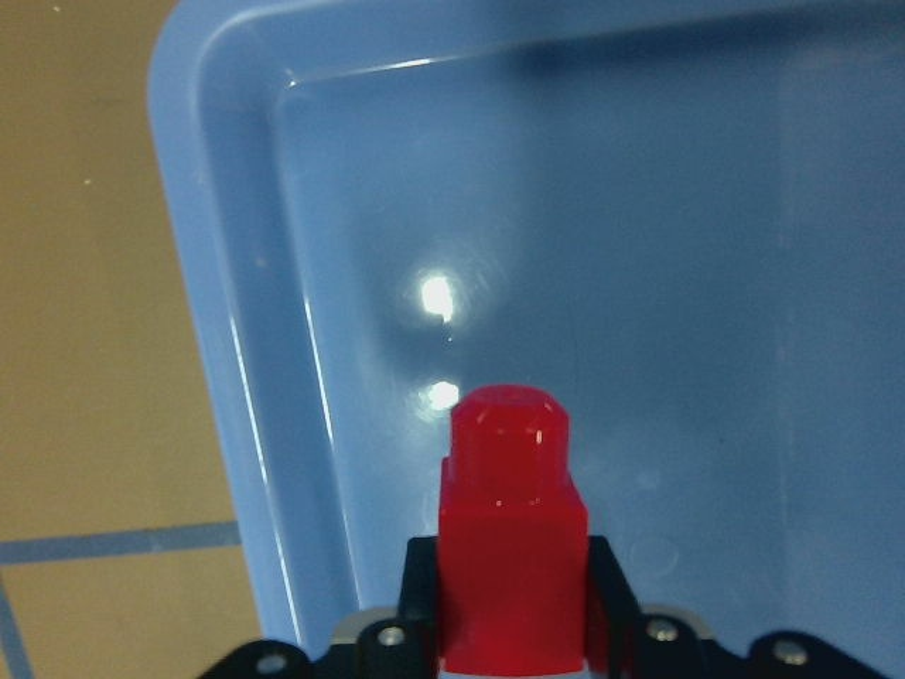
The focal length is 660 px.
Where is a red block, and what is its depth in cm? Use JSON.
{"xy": [514, 515], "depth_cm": 14.0}
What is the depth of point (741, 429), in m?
0.214
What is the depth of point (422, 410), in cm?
22.0
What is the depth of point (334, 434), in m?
0.224
